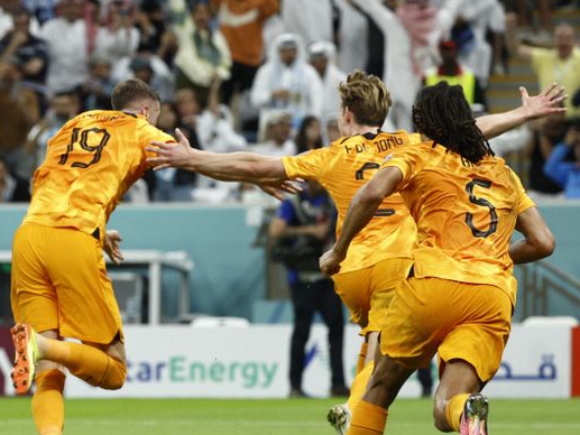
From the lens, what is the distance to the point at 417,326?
61.3 ft

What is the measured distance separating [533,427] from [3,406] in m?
8.45

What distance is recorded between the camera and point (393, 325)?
18830mm

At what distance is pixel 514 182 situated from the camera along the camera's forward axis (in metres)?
19.4

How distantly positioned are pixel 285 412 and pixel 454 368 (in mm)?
20194

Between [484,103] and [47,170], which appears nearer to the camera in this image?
[47,170]

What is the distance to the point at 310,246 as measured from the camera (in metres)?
42.6

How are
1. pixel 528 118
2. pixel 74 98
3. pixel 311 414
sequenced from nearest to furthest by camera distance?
pixel 528 118 < pixel 311 414 < pixel 74 98

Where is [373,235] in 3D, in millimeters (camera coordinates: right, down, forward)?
(479, 107, 23780)

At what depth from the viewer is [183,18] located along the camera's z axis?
4973cm

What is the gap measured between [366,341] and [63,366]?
387cm

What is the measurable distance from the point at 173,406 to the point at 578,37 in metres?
12.0

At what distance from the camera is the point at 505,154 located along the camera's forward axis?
48.8 metres

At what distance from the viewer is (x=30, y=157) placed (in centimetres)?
4849

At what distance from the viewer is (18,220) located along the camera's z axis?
157ft

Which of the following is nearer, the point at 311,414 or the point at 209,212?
the point at 311,414

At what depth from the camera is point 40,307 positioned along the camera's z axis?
2271cm

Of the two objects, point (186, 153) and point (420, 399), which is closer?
point (186, 153)

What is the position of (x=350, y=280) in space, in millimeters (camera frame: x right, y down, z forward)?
(349, 365, 23765)

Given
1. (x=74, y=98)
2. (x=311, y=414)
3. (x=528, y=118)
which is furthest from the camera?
(x=74, y=98)

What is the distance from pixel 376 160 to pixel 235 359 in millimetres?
23283

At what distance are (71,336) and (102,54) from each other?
2694cm

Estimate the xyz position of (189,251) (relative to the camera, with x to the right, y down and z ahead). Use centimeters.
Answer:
(-117, 40, 4781)
